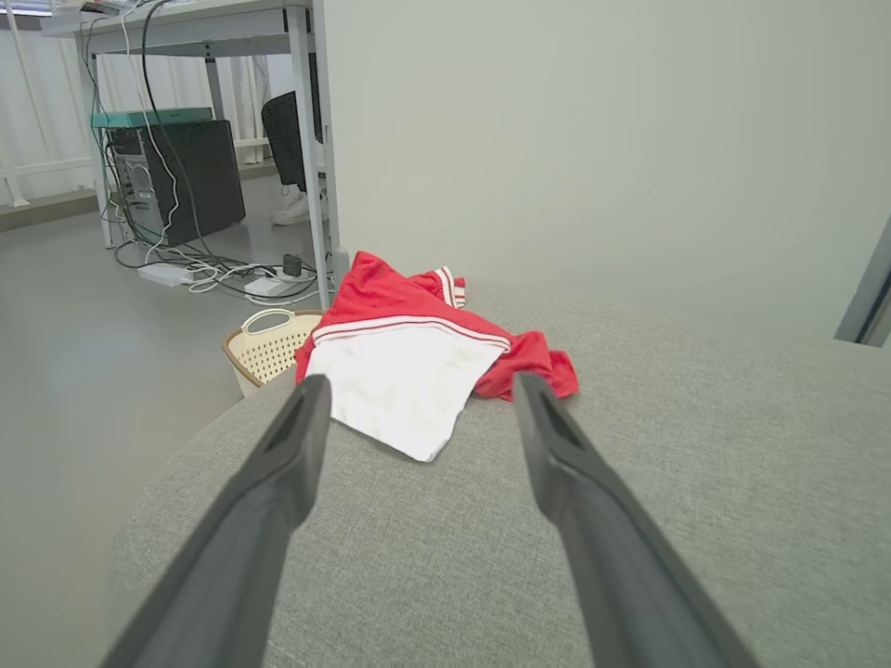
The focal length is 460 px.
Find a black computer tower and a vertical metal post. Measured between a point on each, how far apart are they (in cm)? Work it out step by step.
Black computer tower: pixel (200, 140), depth ~ 172.1 cm
Vertical metal post: pixel (303, 44), depth ~ 90.1 cm
Offset across the image ~ 66.7 cm
Depth offset = 172.1 - 90.1 = 82.0 cm
Total distance = sqrt(offset across the image**2 + depth offset**2) = sqrt(66.7**2 + 82.0**2) = 105.7 cm
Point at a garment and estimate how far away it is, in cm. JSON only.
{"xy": [406, 351], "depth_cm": 33.2}
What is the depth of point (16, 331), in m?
1.18
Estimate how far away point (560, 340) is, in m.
0.41
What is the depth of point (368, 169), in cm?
93.3
